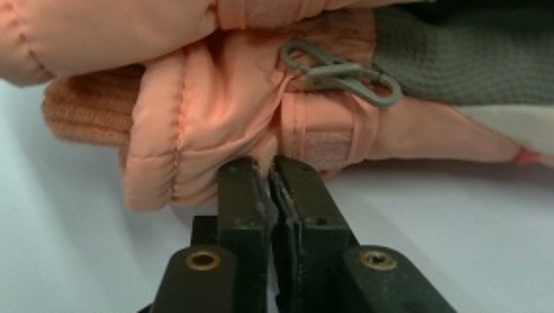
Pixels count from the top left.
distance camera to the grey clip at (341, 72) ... 3.9 inches
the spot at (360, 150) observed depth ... 4.4 inches
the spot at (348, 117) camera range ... 4.1 inches
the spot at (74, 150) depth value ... 5.7 inches
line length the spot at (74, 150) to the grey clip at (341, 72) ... 3.9 inches
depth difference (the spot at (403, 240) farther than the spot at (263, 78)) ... 1.3 inches
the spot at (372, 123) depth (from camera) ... 4.1 inches
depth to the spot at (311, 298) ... 3.1 inches
